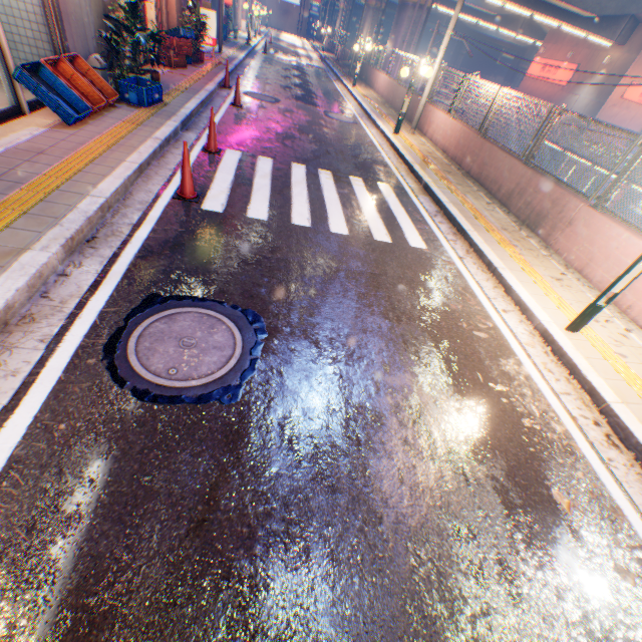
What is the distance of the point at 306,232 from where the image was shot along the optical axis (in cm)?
546

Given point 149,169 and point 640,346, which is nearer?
point 640,346

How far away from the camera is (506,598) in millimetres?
2250

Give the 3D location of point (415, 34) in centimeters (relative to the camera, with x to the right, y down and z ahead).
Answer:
(650, -1963, 2200)

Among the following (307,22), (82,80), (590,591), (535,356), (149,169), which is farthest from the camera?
(307,22)

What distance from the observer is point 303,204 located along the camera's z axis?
20.5ft

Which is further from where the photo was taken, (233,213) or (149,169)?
(149,169)

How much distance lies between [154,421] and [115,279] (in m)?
1.92

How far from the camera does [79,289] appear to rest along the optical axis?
11.1 feet

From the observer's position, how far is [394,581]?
7.13ft

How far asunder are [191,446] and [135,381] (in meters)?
0.80

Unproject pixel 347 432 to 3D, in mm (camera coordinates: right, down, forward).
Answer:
(240, 1009, 2896)

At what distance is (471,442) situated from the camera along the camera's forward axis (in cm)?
313

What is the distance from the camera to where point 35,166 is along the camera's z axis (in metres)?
4.57

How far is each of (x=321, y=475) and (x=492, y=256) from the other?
5.30 meters

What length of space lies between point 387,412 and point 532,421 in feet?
5.60

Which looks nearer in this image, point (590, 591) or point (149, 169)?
point (590, 591)

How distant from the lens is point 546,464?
314 cm

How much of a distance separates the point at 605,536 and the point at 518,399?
135cm

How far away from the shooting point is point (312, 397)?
10.1ft

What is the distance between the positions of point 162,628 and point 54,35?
9676 millimetres

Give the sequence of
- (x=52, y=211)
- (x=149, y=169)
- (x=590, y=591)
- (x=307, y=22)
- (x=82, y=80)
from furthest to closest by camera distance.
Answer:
(x=307, y=22)
(x=82, y=80)
(x=149, y=169)
(x=52, y=211)
(x=590, y=591)

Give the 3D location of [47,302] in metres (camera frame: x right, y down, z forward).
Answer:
(-2.68, -0.18, 3.15)
